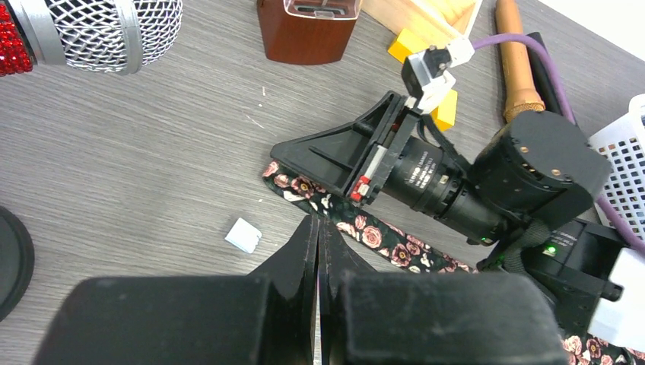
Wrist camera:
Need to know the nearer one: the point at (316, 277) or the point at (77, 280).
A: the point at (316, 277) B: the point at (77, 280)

A: the point at (316, 277)

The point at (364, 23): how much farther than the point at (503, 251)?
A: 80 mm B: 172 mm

B: 172 mm

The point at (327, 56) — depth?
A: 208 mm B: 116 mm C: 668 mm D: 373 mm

D: 373 mm

